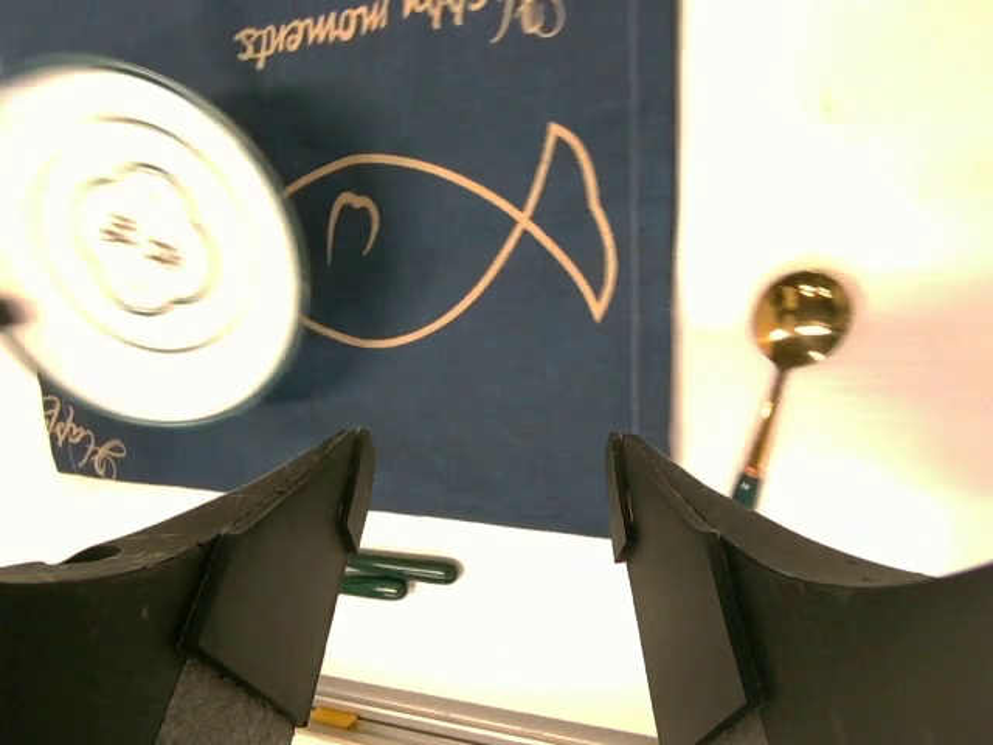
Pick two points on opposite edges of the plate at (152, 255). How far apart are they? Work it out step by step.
Physical size ≈ 17.5 cm
Opposite edges: (152, 73), (152, 422)
Apparent size = 422 - 73 = 349 px
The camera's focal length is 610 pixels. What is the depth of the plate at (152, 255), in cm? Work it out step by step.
Depth = focal length · physical size / apparent size = 610 · 17.5 / 349 = 30.6 cm
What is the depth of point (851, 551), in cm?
29.6
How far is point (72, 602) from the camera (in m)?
0.053
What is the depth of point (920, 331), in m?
0.267
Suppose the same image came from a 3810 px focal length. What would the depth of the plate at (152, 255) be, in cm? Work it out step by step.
Depth = focal length · physical size / apparent size = 3810 · 17.5 / 349 = 191.0 cm
